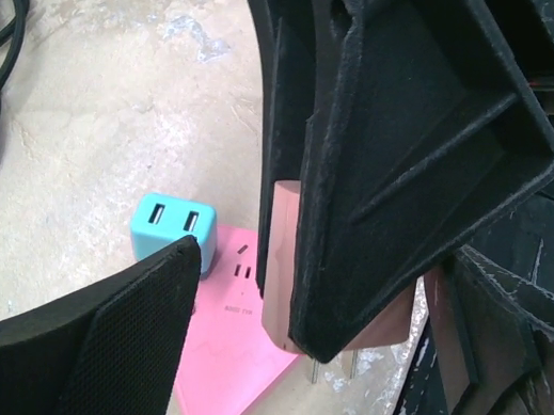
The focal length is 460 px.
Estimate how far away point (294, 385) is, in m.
0.284
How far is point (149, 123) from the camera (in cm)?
34.3
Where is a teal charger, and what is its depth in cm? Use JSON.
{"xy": [170, 218], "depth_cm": 23.6}
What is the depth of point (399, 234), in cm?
11.1
